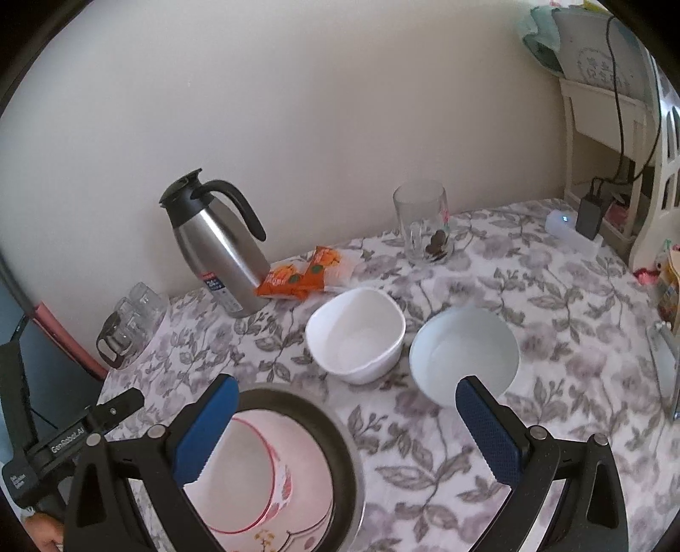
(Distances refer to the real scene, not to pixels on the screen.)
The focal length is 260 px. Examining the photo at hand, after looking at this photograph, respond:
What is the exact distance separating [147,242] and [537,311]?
0.837 metres

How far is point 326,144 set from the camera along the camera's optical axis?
41.7 centimetres

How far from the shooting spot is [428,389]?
24.1cm

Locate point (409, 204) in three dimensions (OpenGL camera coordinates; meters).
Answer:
(0.088, 0.130, -0.334)

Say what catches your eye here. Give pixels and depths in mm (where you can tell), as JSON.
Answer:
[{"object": "steel basin", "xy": [336, 429], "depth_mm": 219}, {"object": "pale round bowl", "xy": [463, 353], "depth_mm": 270}, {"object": "white squarish bowl", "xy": [354, 336], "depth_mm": 357}, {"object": "white shelf", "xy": [607, 128]}, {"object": "red-rimmed bowl", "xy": [238, 476], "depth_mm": 225}, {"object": "steel thermos jug", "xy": [217, 255], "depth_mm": 385}]

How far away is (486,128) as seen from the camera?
1.220ft

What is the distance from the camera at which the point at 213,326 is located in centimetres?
48.4

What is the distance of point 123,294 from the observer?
65.1 cm

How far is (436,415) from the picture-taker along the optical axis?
24.8 cm

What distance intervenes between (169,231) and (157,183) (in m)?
0.130

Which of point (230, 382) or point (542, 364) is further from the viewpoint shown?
point (542, 364)

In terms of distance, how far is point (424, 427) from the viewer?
0.244 meters

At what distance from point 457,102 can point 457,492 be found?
58.0cm

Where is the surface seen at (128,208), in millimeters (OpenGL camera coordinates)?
(-547, 229, -462)

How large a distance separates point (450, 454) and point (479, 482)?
4.5 centimetres

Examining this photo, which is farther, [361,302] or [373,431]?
[361,302]

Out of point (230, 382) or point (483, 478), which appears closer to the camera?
point (230, 382)

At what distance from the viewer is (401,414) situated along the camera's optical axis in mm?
264
